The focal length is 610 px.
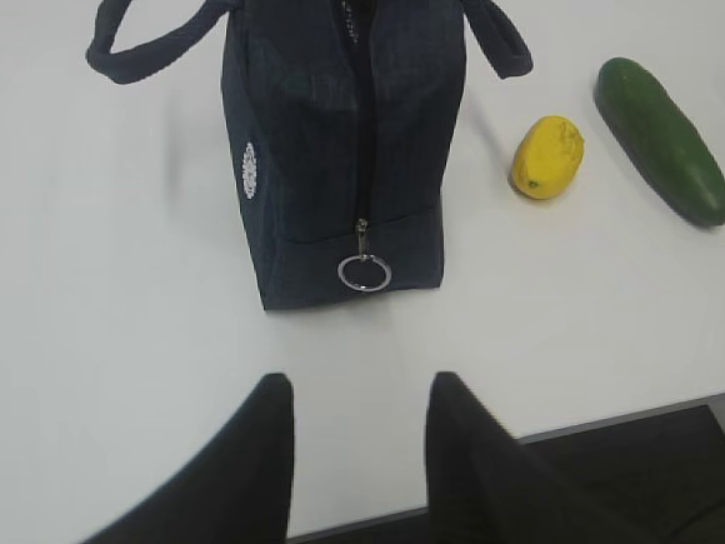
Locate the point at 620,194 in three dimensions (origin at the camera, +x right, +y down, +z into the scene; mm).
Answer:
(213, -64, 514)

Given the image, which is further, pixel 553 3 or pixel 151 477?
pixel 553 3

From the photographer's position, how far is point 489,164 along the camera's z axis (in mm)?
526

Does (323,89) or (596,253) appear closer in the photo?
(323,89)

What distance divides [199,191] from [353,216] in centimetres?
19.5

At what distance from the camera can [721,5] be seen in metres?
0.669

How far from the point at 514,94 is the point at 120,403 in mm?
428

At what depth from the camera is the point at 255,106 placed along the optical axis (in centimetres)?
29.7

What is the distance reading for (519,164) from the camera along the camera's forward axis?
496 mm

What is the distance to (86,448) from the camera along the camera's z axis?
1.246 feet

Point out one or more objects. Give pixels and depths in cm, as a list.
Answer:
- lunch bag (343, 125): 30.5 cm
- cucumber (664, 140): 50.5 cm
- lemon (548, 159): 48.4 cm

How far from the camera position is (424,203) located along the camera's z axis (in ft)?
1.203

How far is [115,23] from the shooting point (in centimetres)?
37.8

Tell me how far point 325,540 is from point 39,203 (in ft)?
1.097

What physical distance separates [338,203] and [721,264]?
0.322 metres

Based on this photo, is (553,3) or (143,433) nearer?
(143,433)

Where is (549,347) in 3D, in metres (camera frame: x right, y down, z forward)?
(0.130, 0.052, 0.434)

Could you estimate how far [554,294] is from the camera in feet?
1.502
